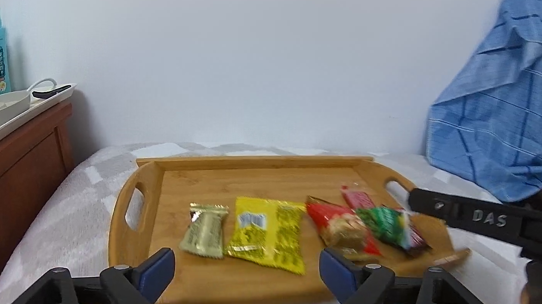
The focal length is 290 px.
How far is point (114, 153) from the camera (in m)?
0.505
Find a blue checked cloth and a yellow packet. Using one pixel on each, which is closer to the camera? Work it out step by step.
Blue checked cloth: at (493, 124), depth ≈ 54.6 cm
Yellow packet: at (266, 234), depth ≈ 27.4 cm
Comparison: 27.4 < 54.6
Closer to the camera: yellow packet
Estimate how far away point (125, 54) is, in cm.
48.6
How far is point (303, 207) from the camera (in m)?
0.299
